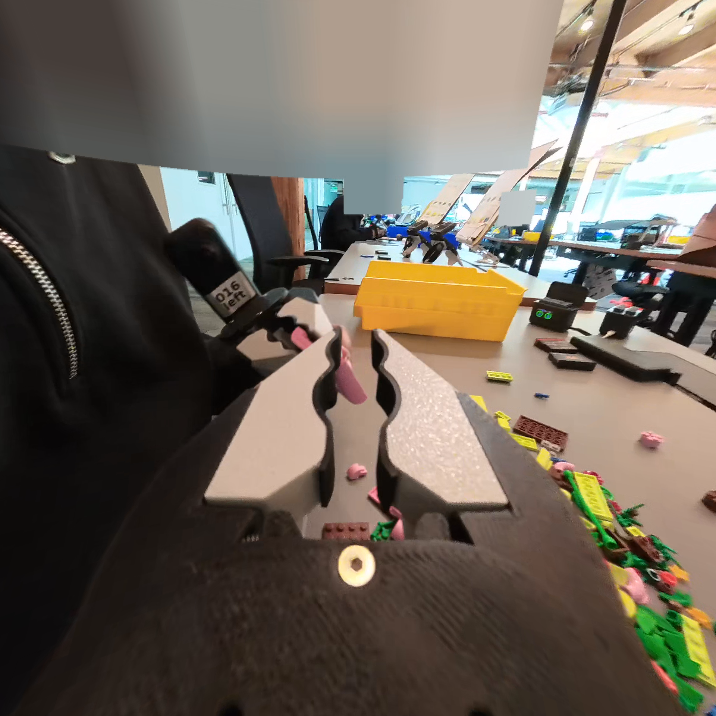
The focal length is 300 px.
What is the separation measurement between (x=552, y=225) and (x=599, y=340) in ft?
4.013

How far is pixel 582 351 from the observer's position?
529mm

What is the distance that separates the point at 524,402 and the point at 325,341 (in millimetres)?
349

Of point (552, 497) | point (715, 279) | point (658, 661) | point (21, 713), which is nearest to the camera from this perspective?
point (21, 713)

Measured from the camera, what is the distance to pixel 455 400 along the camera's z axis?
0.090 m

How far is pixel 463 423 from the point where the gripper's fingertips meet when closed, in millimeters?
83

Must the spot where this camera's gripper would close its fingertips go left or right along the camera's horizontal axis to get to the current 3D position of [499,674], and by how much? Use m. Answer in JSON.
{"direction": "right", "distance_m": 0.019}

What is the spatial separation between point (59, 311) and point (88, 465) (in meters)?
0.090

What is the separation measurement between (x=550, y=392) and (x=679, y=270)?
2.067 meters

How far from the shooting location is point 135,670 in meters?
0.040

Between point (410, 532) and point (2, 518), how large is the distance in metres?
0.191

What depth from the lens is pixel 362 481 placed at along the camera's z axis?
25.4 cm

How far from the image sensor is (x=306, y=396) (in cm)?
9.1

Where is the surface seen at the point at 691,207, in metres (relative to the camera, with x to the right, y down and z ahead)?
(4.904, -2.209, 4.421)

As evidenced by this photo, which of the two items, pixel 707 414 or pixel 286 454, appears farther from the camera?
pixel 707 414

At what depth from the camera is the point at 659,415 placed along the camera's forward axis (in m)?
0.370

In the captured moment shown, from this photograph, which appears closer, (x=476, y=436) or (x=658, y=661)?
(x=476, y=436)

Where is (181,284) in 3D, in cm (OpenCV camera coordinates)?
(-16.8, -7.0, 28.7)

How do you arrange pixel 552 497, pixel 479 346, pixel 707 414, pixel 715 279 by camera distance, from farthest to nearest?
pixel 715 279, pixel 479 346, pixel 707 414, pixel 552 497

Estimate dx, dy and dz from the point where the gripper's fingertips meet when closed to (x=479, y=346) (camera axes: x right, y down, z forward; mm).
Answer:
(218, -7, 387)

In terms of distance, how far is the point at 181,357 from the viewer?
25.7 centimetres

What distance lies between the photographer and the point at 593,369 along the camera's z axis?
1.534 feet

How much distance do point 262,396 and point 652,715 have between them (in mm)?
92

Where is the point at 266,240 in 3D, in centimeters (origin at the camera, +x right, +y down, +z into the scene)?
(-39.7, -51.0, 130.2)

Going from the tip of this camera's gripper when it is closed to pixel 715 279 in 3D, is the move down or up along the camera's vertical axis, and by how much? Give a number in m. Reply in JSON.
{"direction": "up", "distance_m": 0.415}

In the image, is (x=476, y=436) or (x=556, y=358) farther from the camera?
(x=556, y=358)

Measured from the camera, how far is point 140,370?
218 millimetres
